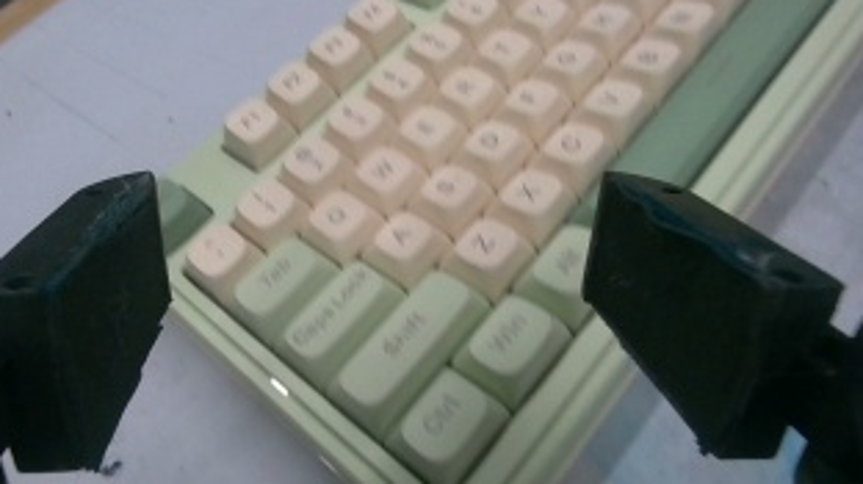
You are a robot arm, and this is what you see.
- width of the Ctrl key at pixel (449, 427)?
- around 17mm
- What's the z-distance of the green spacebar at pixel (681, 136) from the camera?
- around 150mm
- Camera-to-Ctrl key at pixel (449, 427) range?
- around 124mm
